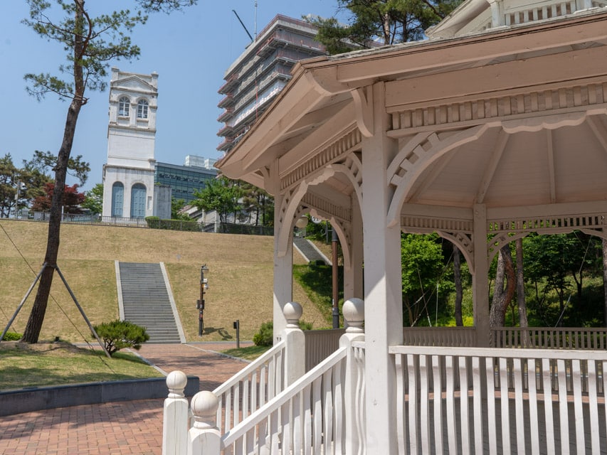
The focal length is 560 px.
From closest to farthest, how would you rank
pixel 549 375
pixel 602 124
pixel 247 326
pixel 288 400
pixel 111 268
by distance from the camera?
1. pixel 549 375
2. pixel 288 400
3. pixel 602 124
4. pixel 247 326
5. pixel 111 268

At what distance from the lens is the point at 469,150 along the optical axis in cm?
808

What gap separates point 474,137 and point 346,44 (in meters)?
17.1

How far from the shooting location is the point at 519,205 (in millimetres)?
9529

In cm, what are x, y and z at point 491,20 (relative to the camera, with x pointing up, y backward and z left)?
(238, -644, -216)

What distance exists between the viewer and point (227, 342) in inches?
1057

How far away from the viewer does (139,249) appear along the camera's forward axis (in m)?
42.3

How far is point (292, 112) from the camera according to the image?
16.9 ft

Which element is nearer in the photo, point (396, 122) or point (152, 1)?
point (396, 122)

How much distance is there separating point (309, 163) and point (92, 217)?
61426 millimetres

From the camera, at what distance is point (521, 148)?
7963mm

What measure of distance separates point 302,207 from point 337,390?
134 inches

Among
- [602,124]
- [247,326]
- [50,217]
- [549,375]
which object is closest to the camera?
[549,375]

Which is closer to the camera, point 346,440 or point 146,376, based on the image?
point 346,440

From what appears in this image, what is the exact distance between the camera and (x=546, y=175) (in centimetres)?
855

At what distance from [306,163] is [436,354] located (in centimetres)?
300

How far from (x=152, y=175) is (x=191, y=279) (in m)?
40.8

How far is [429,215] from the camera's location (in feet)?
30.9

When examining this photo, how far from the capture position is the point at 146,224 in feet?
176

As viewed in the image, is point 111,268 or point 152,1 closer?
point 152,1

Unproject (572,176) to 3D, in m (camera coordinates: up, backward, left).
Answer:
(0.78, -8.53, -4.10)

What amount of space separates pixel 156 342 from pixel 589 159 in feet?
73.4

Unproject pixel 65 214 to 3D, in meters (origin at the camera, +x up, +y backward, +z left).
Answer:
(1.38, -58.93, 24.94)
